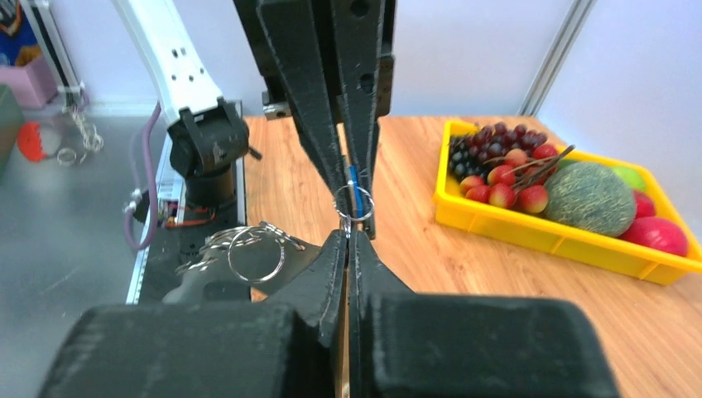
Q1. Which sits further from the lens, point [42, 358] or point [364, 100]?
(A) point [364, 100] (B) point [42, 358]
A1. (B) point [42, 358]

Q2. What depth does the camera see point [266, 26] at?
(A) 42 cm (B) 25 cm (C) 14 cm (D) 72 cm
A2. (C) 14 cm

Q3. I'd like the distance from the camera to point [643, 95].
(A) 16 cm (B) 33 cm (C) 66 cm (D) 8 cm
A3. (C) 66 cm

Q4. Compute the depth of point [218, 107] in camera coordinates.
(A) 20 cm (B) 42 cm
A4. (B) 42 cm

Q5. Where along the depth axis is point [21, 176], counting from the camera?
(A) 50 cm (B) 88 cm (C) 29 cm (D) 155 cm
A5. (A) 50 cm

Q6. How far back from the lens is point [660, 50]?
(A) 139 cm (B) 29 cm (C) 306 cm (D) 63 cm
A6. (D) 63 cm

